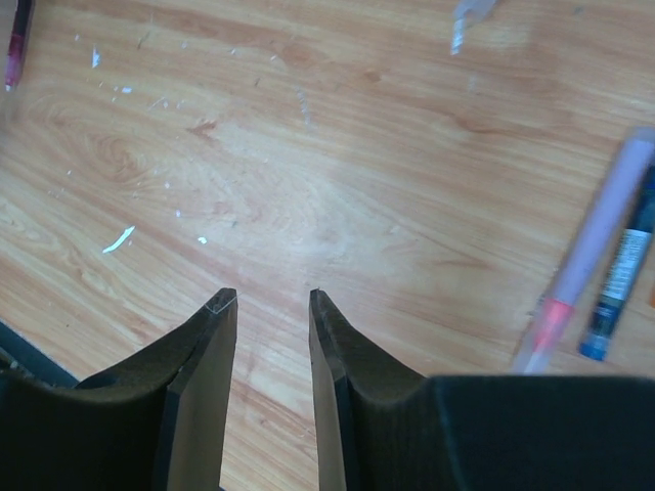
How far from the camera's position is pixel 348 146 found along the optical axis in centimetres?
24.4

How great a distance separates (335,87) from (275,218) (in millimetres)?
81

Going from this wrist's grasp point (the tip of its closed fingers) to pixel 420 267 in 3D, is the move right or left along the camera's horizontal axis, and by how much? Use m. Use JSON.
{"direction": "right", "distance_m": 0.065}

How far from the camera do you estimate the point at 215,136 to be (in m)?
0.273

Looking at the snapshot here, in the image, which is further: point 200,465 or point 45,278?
point 45,278

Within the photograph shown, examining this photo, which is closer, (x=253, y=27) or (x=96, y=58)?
(x=253, y=27)

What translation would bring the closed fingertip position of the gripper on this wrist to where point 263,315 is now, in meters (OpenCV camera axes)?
(-0.020, 0.023, 0.112)

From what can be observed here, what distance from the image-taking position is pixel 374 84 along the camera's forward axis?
240 millimetres

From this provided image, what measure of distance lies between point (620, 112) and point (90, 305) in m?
0.335

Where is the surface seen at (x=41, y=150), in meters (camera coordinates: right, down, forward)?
(-0.226, -0.075, 0.328)

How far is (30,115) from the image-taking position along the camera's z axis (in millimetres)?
332

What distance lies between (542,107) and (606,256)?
7.3 centimetres

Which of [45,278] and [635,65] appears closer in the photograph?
[635,65]

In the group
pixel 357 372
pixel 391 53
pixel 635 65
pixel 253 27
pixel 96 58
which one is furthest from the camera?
pixel 96 58

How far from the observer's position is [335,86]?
247 millimetres

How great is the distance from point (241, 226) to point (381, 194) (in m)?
0.087

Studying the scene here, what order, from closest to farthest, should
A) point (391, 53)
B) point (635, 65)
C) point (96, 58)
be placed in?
1. point (635, 65)
2. point (391, 53)
3. point (96, 58)

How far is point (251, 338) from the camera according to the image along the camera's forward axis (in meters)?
0.263

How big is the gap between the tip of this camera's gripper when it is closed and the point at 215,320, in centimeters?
4.2

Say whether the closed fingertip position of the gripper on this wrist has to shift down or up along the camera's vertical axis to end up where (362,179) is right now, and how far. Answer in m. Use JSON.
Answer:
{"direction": "up", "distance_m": 0.055}

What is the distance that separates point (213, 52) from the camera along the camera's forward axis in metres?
0.275

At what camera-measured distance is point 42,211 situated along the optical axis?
326mm

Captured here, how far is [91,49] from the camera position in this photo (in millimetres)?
311

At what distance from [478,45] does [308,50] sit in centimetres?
9.2

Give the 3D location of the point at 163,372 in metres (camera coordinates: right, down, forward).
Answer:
(-0.029, 0.023, 0.076)

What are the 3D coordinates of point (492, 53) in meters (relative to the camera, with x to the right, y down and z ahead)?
(0.080, -0.094, 0.221)

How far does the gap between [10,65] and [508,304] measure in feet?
1.333
